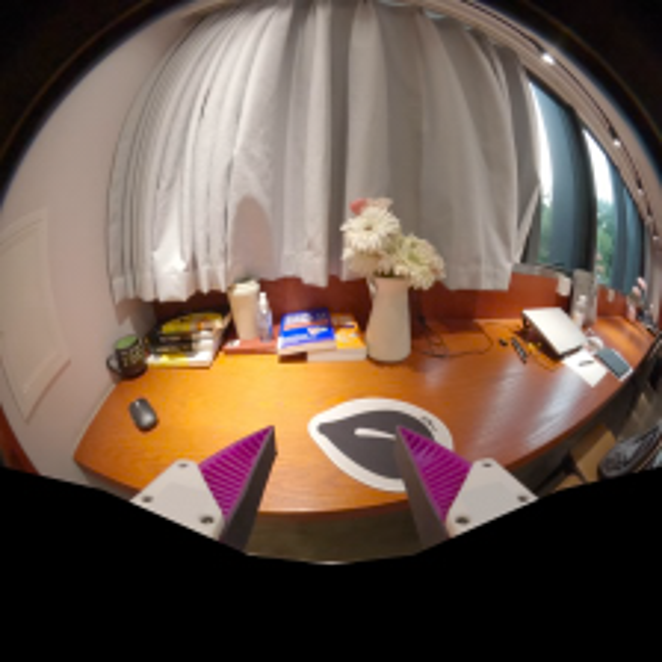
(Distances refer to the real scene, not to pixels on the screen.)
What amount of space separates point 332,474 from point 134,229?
29.24 inches

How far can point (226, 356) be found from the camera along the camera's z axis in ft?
2.21

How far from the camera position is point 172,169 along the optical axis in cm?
43.9

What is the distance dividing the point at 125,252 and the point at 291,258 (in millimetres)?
501

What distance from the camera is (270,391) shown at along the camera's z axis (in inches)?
21.50

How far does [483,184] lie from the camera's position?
0.57 metres

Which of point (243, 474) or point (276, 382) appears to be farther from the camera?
point (276, 382)

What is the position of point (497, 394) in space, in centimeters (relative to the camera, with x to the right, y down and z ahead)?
(39.5, 15.3, 50.7)

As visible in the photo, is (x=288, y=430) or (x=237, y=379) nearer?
(x=288, y=430)

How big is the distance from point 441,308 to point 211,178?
2.701 feet

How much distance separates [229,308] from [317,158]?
0.50 metres

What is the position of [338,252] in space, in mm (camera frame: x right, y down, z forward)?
(18, -204, 661)

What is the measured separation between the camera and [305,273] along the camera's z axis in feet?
2.08

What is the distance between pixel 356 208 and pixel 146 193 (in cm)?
51.6

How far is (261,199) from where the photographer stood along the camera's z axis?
1.821 feet

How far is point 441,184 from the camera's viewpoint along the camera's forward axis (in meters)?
0.59

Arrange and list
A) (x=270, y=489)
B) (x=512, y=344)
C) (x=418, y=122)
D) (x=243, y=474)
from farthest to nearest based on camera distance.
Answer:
(x=512, y=344) > (x=418, y=122) > (x=270, y=489) > (x=243, y=474)

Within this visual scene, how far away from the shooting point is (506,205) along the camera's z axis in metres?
0.59

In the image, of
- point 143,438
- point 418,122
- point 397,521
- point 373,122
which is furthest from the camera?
point 397,521

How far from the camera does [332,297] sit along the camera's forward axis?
81.2cm

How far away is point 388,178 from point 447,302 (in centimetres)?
48.2

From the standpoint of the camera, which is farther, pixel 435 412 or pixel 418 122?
pixel 418 122

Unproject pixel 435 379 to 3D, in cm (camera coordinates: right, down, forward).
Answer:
(24.9, 11.8, 57.5)
